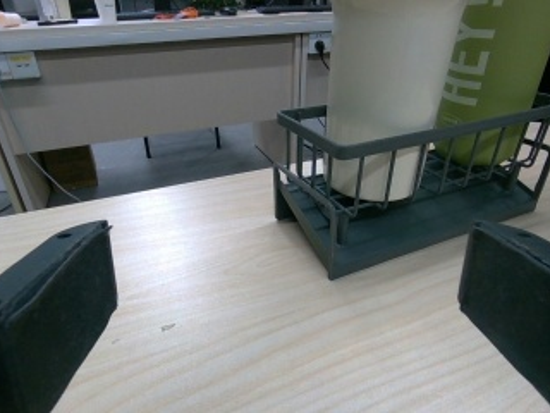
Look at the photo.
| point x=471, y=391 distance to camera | 0.206 m |
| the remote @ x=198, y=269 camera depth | Not found |
